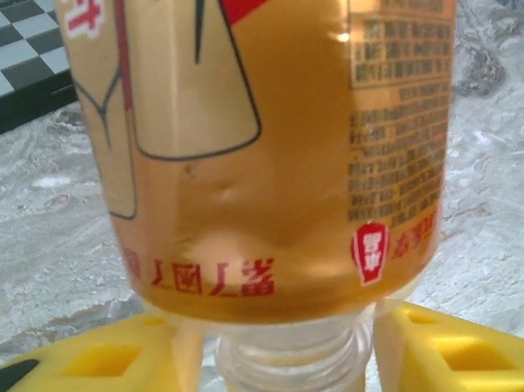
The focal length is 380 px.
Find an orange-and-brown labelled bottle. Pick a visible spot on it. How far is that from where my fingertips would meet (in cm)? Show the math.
Where the fingertips would meet: pixel (286, 322), depth: about 9.3 cm
Orange-and-brown labelled bottle: pixel (264, 86), depth: about 5.2 cm
Ahead = object depth - fingertip depth = 5.2 - 9.3 = -4.1 cm
Right of the fingertips: about -0.4 cm
Down from the fingertips: about -4.8 cm
Straight-line distance = sqrt(ahead^2 + right^2 + down^2) = sqrt((-4.1)^2 + (-0.4)^2 + (-4.8)^2) = 6.3 cm
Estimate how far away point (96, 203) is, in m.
0.339
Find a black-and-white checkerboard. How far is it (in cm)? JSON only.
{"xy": [14, 42], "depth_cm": 41.3}
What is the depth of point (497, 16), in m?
0.572
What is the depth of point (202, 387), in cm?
25.4
